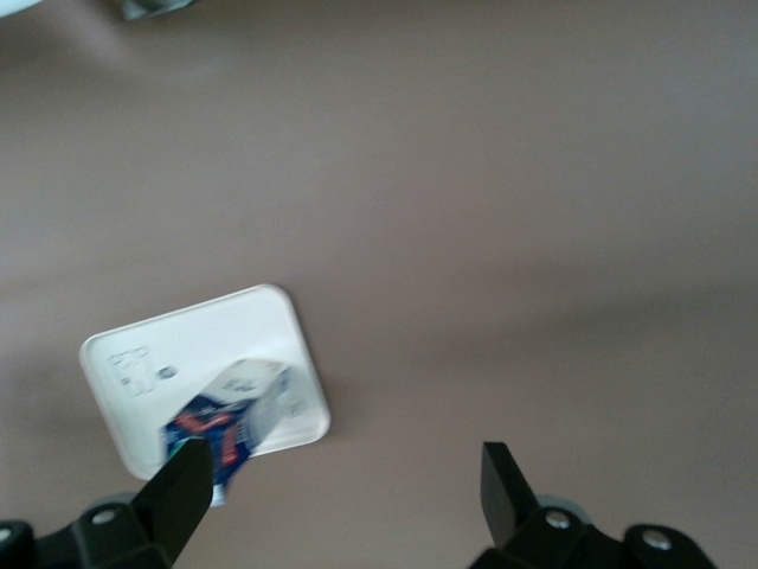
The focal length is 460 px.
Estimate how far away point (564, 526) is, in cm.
10.1
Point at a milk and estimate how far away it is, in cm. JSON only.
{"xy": [219, 421], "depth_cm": 43.8}
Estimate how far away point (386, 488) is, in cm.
62.1
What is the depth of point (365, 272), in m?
0.57
